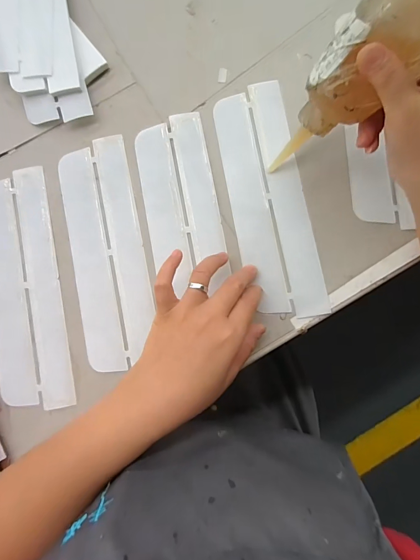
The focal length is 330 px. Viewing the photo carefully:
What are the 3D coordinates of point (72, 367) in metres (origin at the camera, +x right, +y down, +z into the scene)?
(-0.128, 0.080, 0.304)

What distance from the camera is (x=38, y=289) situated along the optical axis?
1.009 ft

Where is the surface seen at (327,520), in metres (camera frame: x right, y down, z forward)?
(0.066, 0.137, 0.209)

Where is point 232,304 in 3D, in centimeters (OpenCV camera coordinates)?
(1.6, 1.8, 26.1)

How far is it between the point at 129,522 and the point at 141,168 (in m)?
0.276

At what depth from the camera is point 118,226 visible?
1.024 feet

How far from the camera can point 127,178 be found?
1.033ft

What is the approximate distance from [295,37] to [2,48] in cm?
29.0

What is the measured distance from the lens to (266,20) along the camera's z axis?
322mm

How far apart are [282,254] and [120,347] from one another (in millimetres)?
173

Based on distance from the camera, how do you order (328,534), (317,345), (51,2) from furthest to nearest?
(317,345), (51,2), (328,534)

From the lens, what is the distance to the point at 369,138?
27.1cm

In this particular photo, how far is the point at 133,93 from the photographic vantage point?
1.038 ft

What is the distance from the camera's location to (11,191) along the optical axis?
308mm

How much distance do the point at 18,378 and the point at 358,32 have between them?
383 mm

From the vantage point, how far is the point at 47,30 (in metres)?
0.295

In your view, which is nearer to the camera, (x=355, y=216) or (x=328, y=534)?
(x=328, y=534)

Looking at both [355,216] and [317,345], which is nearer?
[355,216]

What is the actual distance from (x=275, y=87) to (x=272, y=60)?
0.094 ft

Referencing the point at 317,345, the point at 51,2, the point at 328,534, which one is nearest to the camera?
the point at 328,534

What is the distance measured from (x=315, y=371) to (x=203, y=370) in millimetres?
624

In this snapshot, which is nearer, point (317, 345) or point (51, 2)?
point (51, 2)

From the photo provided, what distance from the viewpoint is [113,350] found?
305mm
